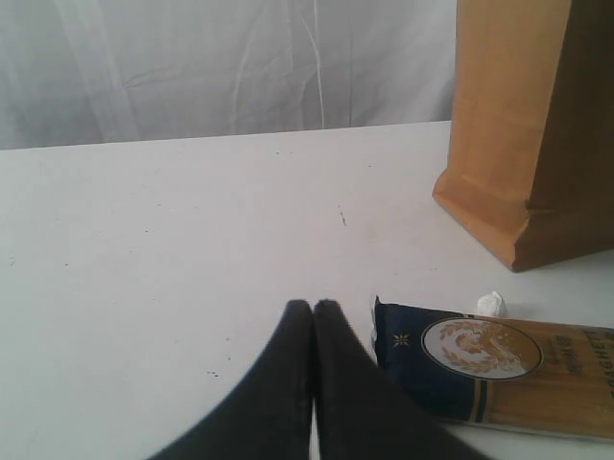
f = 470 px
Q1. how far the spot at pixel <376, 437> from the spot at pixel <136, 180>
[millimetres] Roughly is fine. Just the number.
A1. 593

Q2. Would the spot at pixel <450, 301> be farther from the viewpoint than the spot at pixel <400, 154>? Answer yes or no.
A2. no

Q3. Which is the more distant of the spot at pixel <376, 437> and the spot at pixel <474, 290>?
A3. spot at pixel <474, 290>

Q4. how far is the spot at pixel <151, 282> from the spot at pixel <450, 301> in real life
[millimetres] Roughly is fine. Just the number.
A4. 260

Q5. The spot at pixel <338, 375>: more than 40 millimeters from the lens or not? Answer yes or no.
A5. yes

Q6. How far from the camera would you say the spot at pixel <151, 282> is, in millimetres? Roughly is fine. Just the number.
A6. 425

